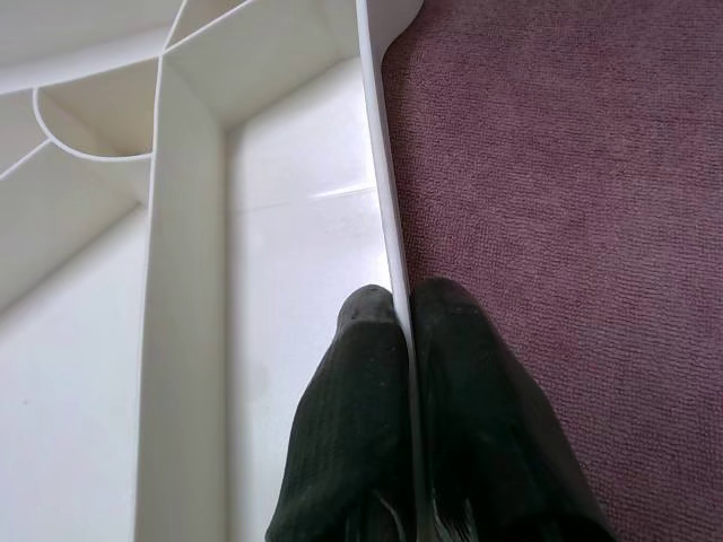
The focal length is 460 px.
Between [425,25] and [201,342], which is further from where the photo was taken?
[425,25]

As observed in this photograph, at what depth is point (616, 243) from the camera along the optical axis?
0.123m

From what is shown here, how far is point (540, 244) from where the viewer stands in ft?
0.422

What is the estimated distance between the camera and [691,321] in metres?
0.112

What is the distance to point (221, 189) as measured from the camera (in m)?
0.163

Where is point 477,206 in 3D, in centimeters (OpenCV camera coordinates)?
(3.3, -2.0, 13.8)

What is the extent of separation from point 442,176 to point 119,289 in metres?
0.118

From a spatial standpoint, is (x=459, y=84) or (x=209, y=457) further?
(x=459, y=84)

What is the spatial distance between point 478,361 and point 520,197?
8.3cm

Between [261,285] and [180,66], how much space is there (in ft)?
0.261

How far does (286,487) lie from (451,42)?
153 mm

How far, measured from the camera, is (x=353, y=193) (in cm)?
14.8

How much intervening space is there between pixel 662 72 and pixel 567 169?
0.134 feet

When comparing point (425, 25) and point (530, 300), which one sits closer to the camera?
point (530, 300)

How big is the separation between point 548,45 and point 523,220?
2.46 inches

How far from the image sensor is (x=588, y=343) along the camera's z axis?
117 mm

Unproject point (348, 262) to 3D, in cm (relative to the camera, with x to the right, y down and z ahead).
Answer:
(-0.5, -0.3, 13.9)

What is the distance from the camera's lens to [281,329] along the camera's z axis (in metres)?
0.137

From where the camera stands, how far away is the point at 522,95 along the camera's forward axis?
0.477 feet

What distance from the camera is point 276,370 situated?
5.22 inches

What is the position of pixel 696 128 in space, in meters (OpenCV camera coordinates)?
(0.092, -0.040, 0.127)
